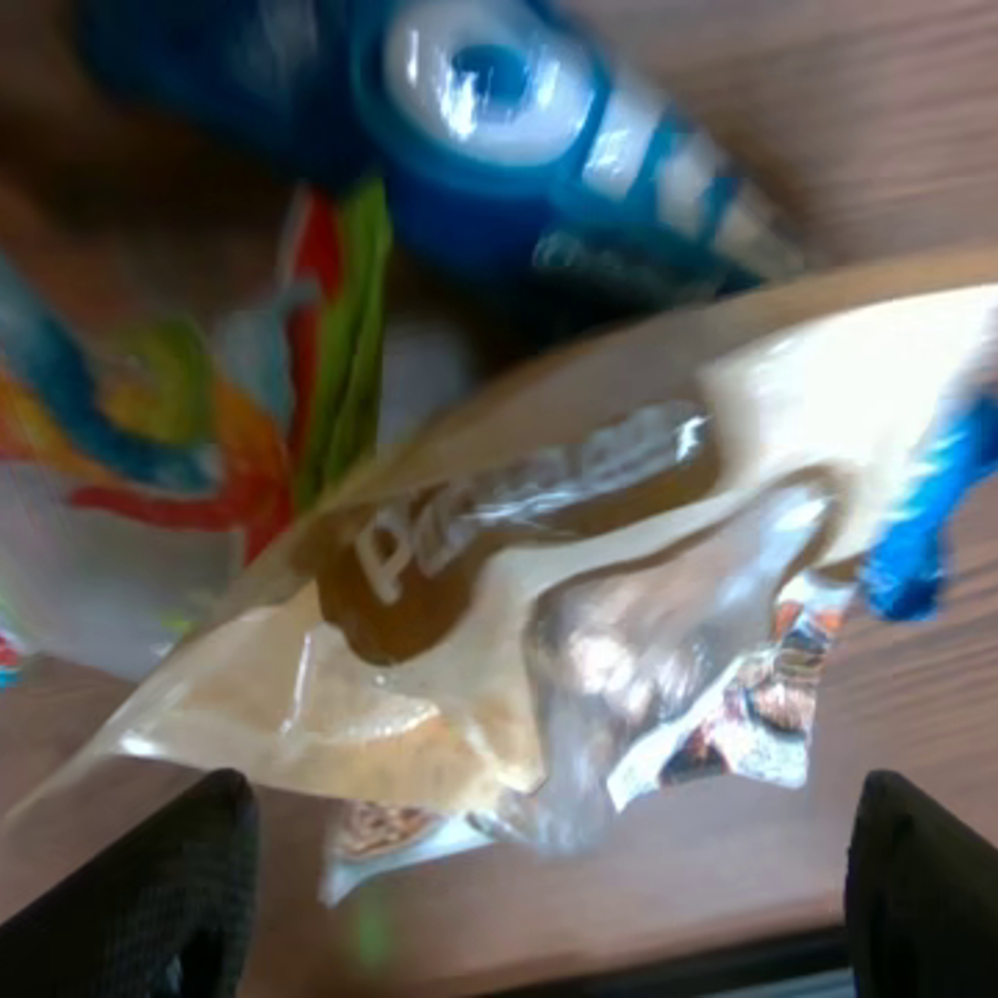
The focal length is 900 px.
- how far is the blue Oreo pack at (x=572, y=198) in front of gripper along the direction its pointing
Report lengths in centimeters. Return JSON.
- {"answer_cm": 6.7}
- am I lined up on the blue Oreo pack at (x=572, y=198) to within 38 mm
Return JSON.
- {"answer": false}
